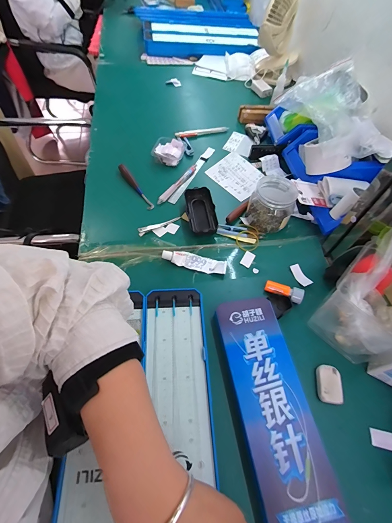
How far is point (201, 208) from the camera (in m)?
0.495
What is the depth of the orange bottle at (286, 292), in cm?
43.3
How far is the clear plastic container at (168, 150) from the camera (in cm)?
60.3
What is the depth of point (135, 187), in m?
0.536
